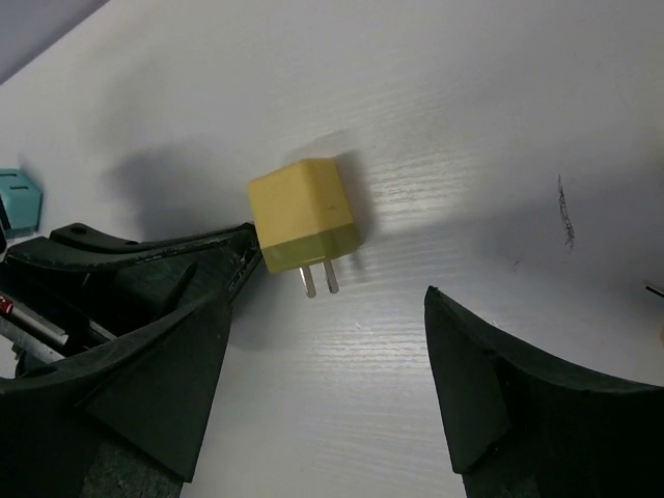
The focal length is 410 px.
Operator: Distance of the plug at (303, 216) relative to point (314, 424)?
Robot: 13.0 cm
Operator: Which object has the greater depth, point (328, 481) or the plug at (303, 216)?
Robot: Point (328, 481)
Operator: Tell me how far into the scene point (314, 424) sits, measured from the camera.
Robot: 23.4 cm
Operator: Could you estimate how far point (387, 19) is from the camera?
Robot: 16.7 cm
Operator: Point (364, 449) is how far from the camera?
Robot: 22.0 cm
